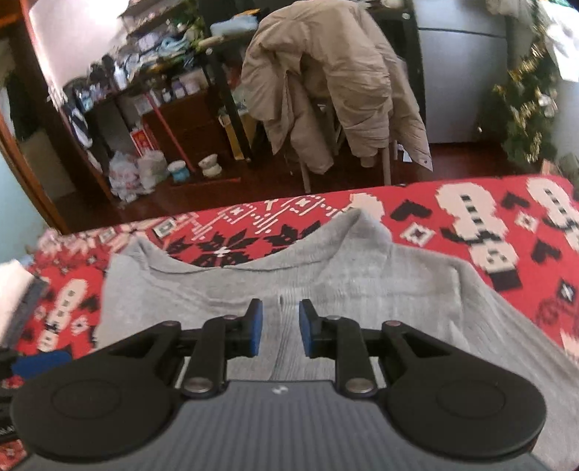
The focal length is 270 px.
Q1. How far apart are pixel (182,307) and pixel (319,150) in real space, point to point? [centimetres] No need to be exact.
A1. Best guess: 86 cm.

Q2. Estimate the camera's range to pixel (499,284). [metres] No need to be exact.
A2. Maybe 0.17 m.

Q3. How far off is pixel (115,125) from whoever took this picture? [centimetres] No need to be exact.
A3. 185 cm, roughly.

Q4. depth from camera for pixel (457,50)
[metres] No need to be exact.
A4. Approximately 0.86 m.

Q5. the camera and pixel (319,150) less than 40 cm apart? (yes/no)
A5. No.

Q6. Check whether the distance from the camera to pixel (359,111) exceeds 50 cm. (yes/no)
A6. Yes.

